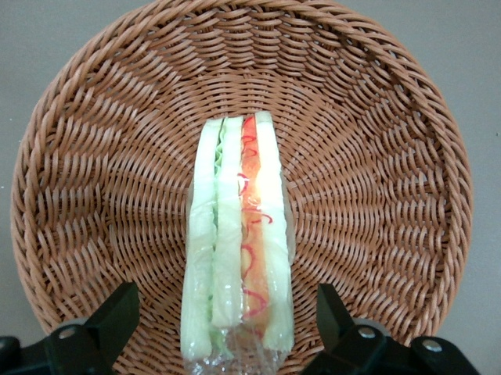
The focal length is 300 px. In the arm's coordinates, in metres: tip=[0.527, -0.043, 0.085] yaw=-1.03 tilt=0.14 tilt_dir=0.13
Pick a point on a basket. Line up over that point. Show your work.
Basket: at (376, 171)
Spot straight below the gripper: (230, 288)
Gap right in the image ≈ 0.115 m
Gap up in the image ≈ 0.063 m
Image right, in the arm's axes = (cos(yaw), sin(yaw)) = (cos(-1.03), sin(-1.03)) = (0.515, -0.857)
Image up, in the arm's axes = (-sin(yaw), cos(yaw)) = (0.857, 0.515)
Move = gap right × image right + gap up × image up = 0.115 × (0.515, -0.857) + 0.063 × (0.857, 0.515) = (0.113, -0.066) m
New position = tip + move = (0.527, -0.043) + (0.113, -0.066) = (0.640, -0.109) m
Distance to move = √(0.113² + (-0.066)²) = 0.131 m
Lined up before moving (within 0.02 m)? 0.131 ≥ 0.02, so no
